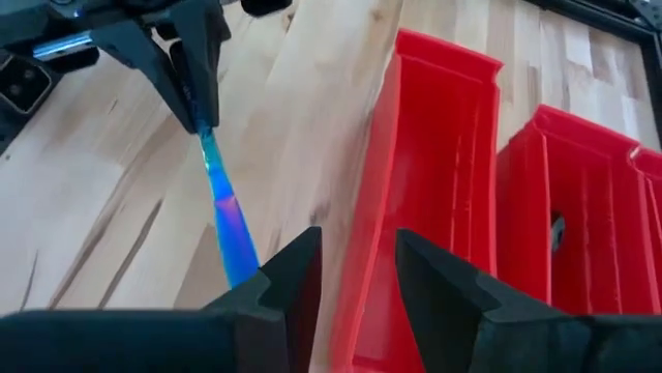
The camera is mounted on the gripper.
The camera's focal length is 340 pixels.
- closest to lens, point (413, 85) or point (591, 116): Point (413, 85).
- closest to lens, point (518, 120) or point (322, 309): Point (322, 309).
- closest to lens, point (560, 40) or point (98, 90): Point (98, 90).
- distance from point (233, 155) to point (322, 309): 6.7 inches.
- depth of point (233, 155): 13.2 inches.
